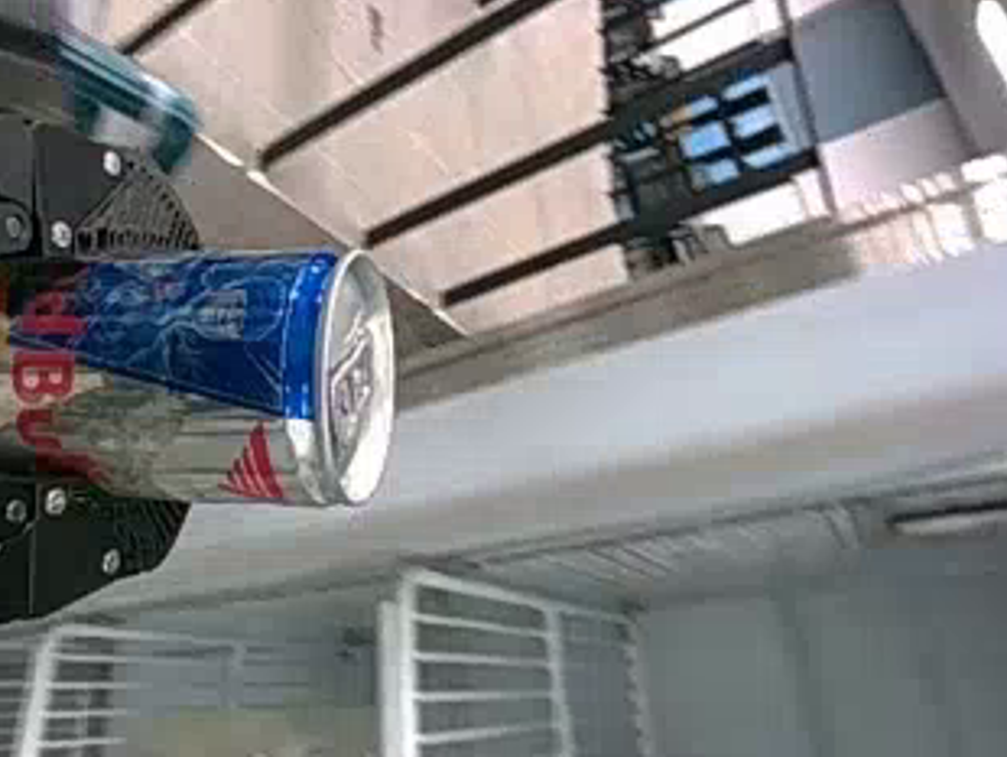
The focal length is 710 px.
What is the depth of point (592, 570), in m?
0.404
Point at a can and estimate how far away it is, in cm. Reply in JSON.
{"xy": [180, 378], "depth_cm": 12.4}
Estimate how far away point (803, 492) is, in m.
0.261
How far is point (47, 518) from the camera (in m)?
0.128
